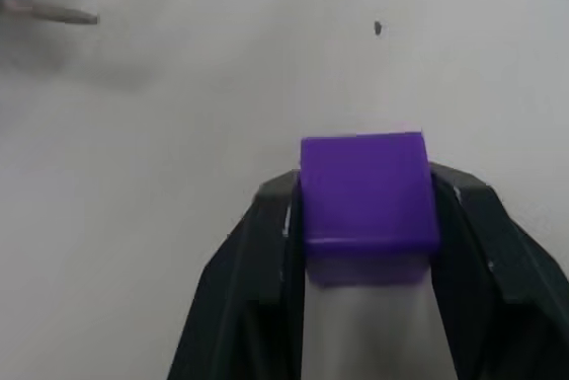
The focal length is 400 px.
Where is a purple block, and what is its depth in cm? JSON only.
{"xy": [364, 188], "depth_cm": 8.3}
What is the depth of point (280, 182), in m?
0.081
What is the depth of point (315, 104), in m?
0.124
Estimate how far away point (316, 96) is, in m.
0.125
